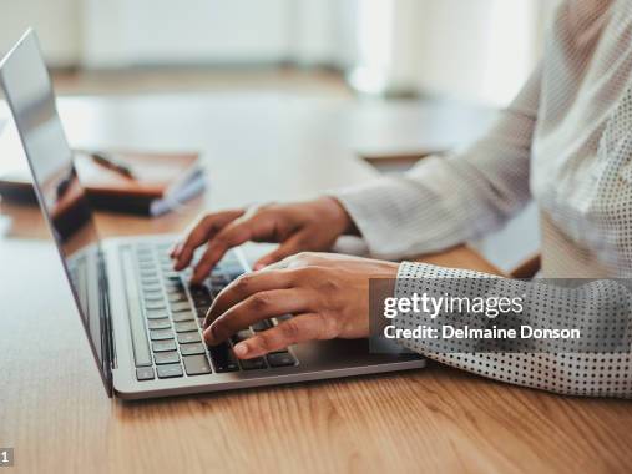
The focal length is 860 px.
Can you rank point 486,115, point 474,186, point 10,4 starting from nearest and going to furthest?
point 474,186 < point 486,115 < point 10,4

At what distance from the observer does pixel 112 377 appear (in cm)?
73

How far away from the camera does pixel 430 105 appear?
210 cm

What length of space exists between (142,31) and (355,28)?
1357 millimetres

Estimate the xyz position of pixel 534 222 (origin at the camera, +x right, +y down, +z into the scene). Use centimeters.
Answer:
(42, -3, 167)

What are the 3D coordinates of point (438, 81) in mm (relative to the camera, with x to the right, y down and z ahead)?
(664, -843, 4692)

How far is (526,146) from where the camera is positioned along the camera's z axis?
1.24 metres

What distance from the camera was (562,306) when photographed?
796 mm

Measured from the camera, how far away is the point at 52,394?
0.73 meters

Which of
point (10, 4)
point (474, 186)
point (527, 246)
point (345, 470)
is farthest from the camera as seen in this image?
point (10, 4)

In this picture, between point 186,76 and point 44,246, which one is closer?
point 44,246

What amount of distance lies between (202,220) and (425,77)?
4.01m

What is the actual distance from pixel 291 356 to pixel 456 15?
3888 mm

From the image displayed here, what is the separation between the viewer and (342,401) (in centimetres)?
72

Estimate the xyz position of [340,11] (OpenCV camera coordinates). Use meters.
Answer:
(0.16, -1.49, 5.71)

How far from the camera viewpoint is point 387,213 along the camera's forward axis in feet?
3.73

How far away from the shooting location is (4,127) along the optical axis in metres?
1.39

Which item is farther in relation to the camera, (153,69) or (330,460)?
(153,69)

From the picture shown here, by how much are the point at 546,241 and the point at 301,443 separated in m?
0.59

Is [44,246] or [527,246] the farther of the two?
[527,246]

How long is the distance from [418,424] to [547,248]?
0.51 metres

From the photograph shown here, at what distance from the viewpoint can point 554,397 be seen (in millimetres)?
742

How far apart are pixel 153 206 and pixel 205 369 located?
1.81 feet
